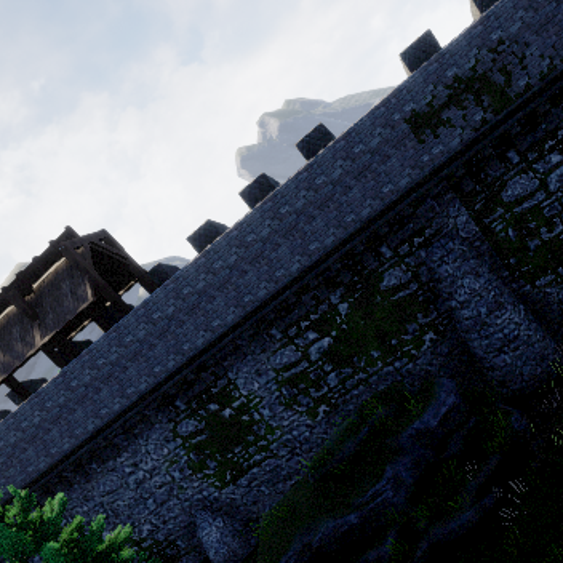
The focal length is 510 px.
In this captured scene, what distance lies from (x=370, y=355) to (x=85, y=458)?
40.6 feet

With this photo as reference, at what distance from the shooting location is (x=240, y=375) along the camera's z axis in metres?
19.6

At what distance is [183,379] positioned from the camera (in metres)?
20.1

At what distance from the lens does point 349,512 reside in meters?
13.7

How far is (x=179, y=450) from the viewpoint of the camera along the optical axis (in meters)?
21.0

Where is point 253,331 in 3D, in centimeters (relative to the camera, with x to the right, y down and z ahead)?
(-92, 190, 1864)

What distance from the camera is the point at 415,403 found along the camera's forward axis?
1441 cm

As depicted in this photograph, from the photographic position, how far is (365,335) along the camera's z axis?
1828 cm

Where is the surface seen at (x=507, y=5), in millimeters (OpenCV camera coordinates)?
(6375, -7603, 14543)

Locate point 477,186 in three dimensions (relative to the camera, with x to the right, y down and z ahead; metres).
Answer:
(6.37, -3.02, 16.29)

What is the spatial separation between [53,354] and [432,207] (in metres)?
18.0

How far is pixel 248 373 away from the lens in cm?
1953

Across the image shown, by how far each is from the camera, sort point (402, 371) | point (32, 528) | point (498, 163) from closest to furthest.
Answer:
point (32, 528) → point (498, 163) → point (402, 371)

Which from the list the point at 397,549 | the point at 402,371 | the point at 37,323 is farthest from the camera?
the point at 37,323

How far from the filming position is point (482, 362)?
16668 millimetres

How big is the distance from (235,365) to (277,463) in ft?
14.9

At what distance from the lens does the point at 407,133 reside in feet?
52.1

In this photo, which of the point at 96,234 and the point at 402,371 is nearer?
the point at 402,371

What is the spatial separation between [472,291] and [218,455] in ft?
39.5

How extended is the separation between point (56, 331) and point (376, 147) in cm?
1308

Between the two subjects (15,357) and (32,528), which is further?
(15,357)

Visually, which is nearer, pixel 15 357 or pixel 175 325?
pixel 175 325

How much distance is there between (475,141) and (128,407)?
613 inches
